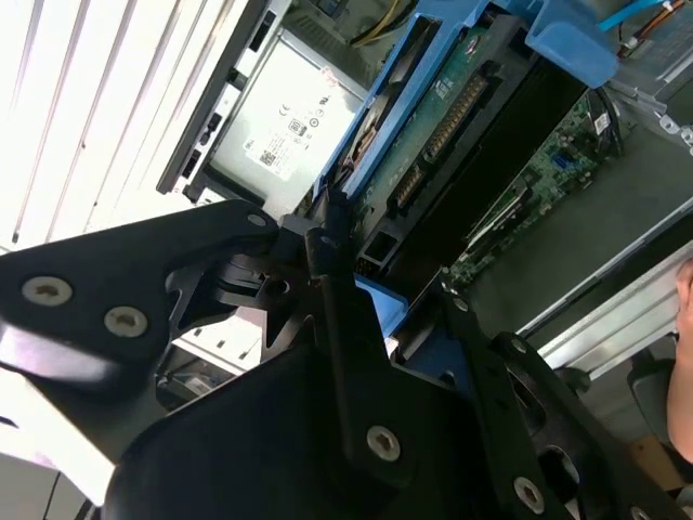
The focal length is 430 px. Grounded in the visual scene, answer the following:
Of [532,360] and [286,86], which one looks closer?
[532,360]

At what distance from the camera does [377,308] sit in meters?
0.133

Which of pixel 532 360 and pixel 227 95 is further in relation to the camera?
pixel 227 95

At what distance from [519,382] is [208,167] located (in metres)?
0.292

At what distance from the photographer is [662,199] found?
34.4cm

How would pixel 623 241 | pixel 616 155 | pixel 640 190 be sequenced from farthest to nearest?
pixel 616 155 → pixel 640 190 → pixel 623 241

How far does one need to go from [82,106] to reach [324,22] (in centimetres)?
29.4

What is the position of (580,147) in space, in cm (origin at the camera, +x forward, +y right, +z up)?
(44.5, 24.7, 11.5)

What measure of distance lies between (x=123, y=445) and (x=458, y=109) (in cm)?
10.3

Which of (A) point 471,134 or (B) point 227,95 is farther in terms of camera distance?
(B) point 227,95

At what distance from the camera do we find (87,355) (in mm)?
62

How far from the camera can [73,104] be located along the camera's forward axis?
1.582 feet

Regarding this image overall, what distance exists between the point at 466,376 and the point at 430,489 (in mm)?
31

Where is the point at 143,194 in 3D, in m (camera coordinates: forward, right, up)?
(0.539, -0.253, 0.080)

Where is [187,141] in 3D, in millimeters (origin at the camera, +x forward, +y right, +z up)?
(314, -115, 85)

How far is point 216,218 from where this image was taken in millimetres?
102

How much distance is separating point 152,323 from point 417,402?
50mm

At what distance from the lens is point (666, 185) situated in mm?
352

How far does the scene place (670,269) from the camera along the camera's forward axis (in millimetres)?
543

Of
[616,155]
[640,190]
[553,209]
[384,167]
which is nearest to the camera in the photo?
[384,167]

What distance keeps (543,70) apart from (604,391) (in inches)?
84.66

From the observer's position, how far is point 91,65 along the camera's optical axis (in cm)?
45.8

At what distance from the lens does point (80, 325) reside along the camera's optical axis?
64mm
